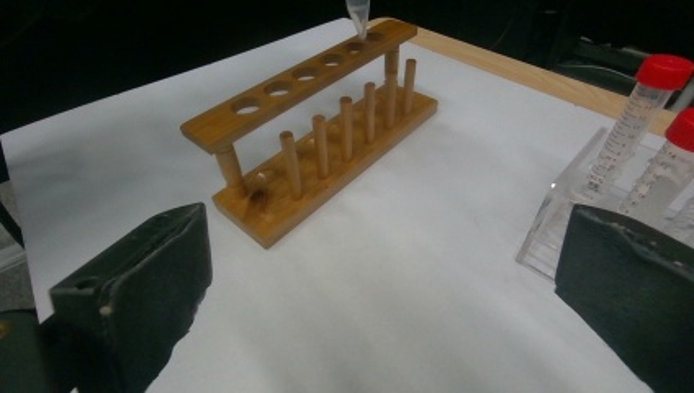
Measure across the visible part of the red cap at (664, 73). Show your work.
Physical size ≈ 1.9 cm
Edge pixels: (661, 89), (668, 55)
Apparent size = √((668 − 661)² + (89 − 55)²) = 35 px
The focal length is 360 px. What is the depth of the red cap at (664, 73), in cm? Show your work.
Depth = focal length × physical size / apparent size = 360 × 1.9 / 35 = 19.5 cm
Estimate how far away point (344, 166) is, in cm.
30.7
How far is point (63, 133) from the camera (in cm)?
39.4
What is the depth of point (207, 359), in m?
0.21
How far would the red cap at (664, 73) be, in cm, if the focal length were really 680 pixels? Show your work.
Depth = focal length × physical size / apparent size = 680 × 1.9 / 35 = 36.9 cm
